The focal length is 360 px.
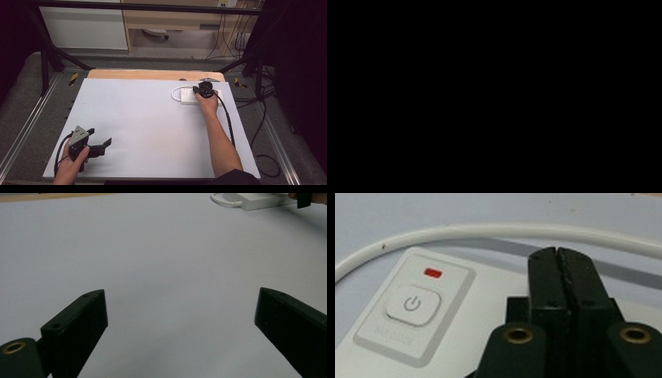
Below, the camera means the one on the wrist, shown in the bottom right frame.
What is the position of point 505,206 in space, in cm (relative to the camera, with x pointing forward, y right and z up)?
(18.2, 0.4, 4.1)

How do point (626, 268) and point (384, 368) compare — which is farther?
point (626, 268)

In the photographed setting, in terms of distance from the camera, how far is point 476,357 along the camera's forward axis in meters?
0.112

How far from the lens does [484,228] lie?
0.160 m

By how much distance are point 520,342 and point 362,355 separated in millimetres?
69

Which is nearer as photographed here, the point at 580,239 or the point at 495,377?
the point at 495,377

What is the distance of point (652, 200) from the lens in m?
0.169

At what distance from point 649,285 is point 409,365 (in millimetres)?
97

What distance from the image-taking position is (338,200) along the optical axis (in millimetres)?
205

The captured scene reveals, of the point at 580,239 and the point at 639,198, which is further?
the point at 639,198

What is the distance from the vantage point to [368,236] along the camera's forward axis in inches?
7.29

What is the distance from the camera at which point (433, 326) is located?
11.9cm

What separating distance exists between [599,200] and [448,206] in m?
0.079

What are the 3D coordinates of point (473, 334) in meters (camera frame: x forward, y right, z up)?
(0.116, -0.008, -0.015)

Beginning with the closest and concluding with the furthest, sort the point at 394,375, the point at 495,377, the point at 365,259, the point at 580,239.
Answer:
the point at 495,377, the point at 394,375, the point at 580,239, the point at 365,259

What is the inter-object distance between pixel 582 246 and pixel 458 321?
0.071 m

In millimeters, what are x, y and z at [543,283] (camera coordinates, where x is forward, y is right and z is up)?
(87, 11, 1)

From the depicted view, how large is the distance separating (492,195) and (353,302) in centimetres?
8.6

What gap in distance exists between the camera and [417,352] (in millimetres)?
114

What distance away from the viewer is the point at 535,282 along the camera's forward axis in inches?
3.48

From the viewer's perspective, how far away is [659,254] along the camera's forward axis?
0.129 m

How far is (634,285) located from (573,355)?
3.09 inches

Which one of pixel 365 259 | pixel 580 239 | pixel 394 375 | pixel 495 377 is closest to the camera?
pixel 495 377
